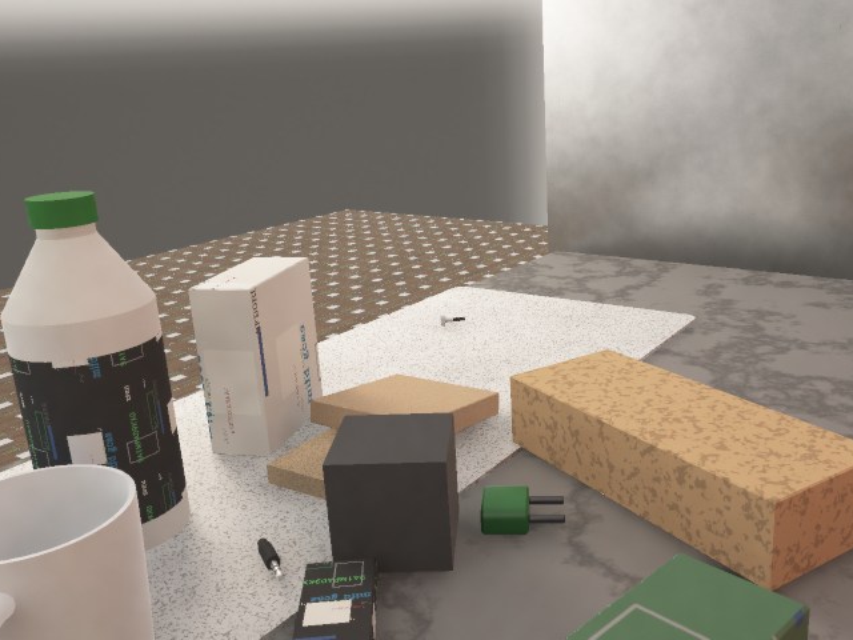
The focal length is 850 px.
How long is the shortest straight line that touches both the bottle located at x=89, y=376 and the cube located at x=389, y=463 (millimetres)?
88 millimeters
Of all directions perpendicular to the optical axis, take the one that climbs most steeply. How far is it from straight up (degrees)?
17°
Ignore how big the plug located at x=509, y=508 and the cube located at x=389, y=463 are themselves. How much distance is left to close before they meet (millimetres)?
12 millimeters
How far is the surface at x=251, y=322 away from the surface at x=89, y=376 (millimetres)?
117 millimeters
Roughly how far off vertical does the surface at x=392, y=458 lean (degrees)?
88°
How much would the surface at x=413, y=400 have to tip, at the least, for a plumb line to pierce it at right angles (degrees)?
8°
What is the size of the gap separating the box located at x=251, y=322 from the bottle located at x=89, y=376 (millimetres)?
52 millimeters
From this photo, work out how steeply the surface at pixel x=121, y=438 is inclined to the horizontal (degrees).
90°
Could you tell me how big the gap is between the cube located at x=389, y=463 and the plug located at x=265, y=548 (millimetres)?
22 millimeters
